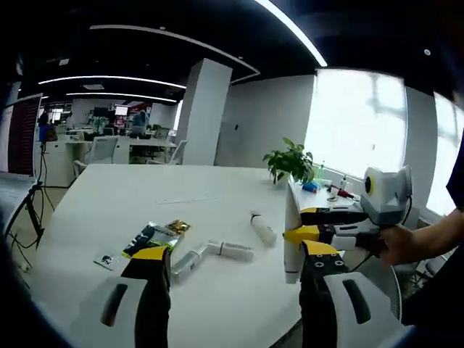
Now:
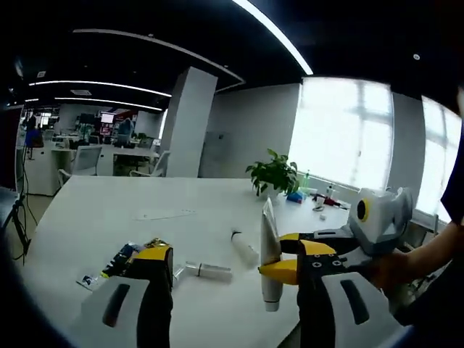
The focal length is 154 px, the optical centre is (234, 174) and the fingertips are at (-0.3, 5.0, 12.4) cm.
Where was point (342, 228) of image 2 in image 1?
[354, 204]
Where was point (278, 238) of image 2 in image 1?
[299, 210]
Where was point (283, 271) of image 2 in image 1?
[305, 235]
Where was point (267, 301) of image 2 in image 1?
[288, 272]
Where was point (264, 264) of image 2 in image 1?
[288, 230]
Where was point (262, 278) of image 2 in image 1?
[285, 245]
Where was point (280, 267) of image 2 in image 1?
[303, 231]
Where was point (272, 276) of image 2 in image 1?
[296, 241]
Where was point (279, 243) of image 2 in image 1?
[300, 217]
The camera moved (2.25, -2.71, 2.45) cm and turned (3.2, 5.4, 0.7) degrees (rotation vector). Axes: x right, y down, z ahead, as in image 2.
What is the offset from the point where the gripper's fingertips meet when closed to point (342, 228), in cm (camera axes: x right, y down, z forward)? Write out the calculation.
Same point in image 1: (354, 204)
Lens distortion: too large to triangulate
Estimated depth ~ 17.6 cm
Right of the camera ~ 16.0 cm
Down from the camera ~ 8.0 cm
From the fingertips = (right, down, depth) - fingertips = (16.0, 8.0, 17.6) - (-0.3, 5.0, 12.4) = (16.3, 3.0, 5.2) cm
Would the fingertips close on that exact spot? no
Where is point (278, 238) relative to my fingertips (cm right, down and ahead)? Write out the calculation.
Same point in image 1: (299, 210)
Lens distortion: too large to triangulate
Estimated depth ~ 15.5 cm
Right of the camera ~ 4.8 cm
Down from the camera ~ 7.1 cm
From the fingertips = (right, down, depth) - fingertips = (4.8, 7.1, 15.5) - (-0.3, 5.0, 12.4) = (5.1, 2.1, 3.1) cm
Would the fingertips close on that exact spot? no
